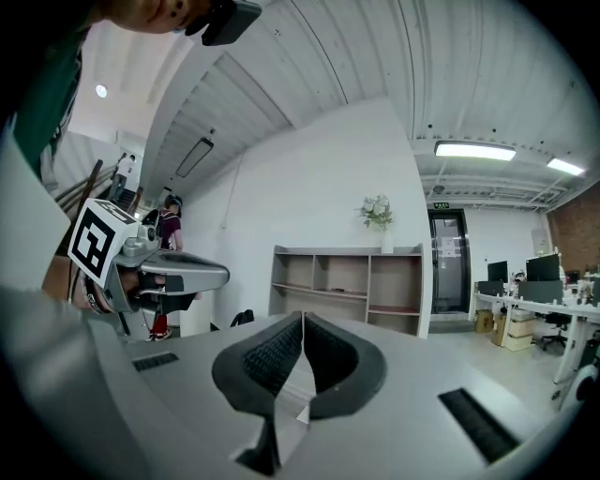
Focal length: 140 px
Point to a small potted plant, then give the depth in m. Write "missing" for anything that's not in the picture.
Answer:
(378, 212), 0.72 m
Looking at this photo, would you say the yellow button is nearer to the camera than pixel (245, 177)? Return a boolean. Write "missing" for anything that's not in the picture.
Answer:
missing
